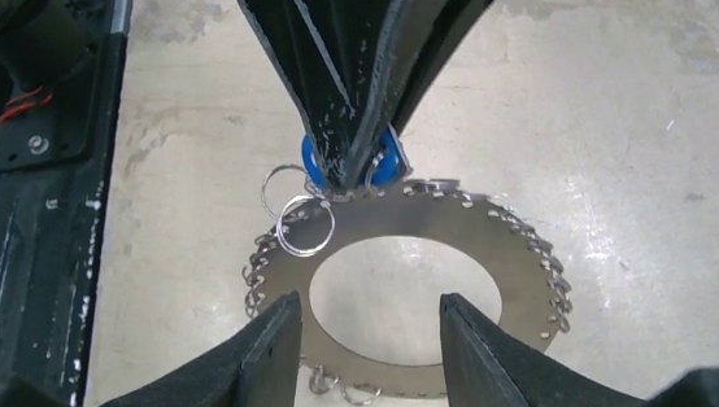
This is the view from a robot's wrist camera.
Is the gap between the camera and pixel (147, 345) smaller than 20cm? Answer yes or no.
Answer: No.
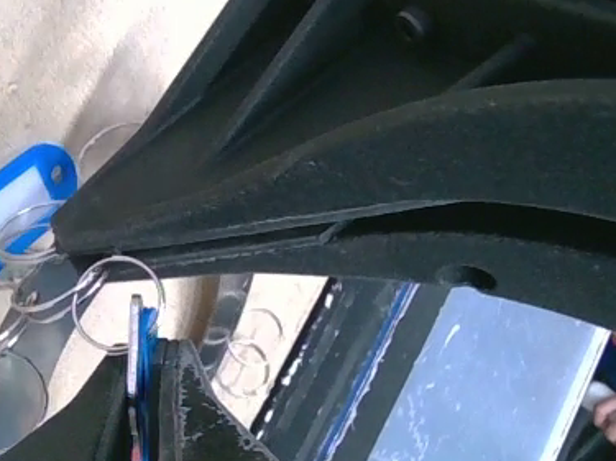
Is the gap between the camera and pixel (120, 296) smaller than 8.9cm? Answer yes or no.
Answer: No.
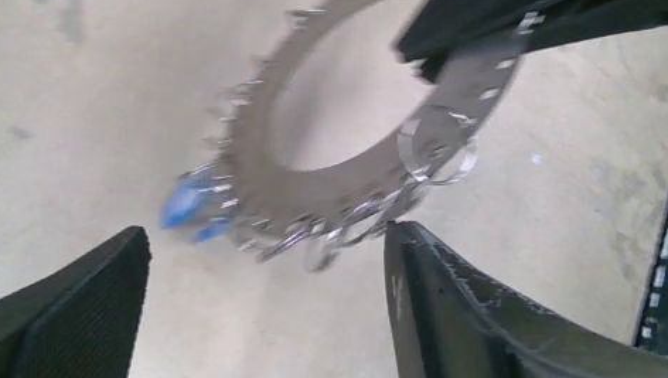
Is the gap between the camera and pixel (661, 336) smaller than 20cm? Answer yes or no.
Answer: No.
